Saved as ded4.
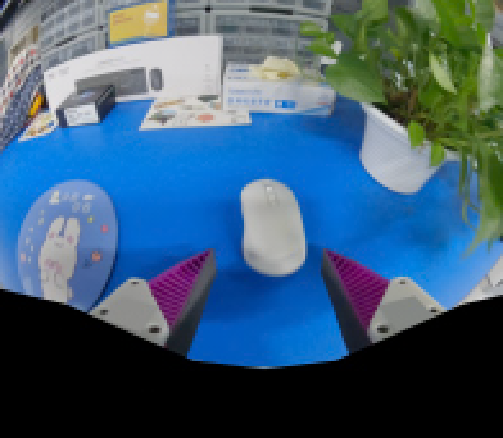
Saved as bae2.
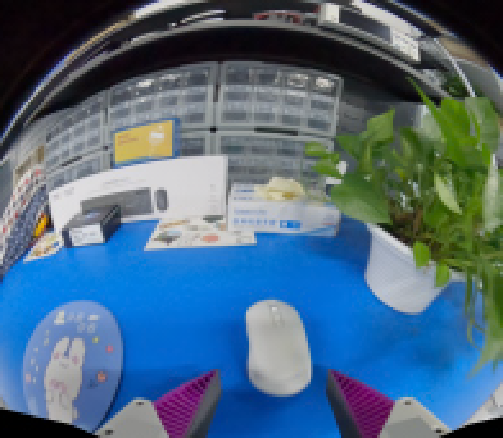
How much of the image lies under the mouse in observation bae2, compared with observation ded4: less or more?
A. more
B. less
B. less
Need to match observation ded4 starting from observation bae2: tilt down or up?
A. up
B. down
B. down
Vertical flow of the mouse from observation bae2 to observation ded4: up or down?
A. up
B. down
A. up
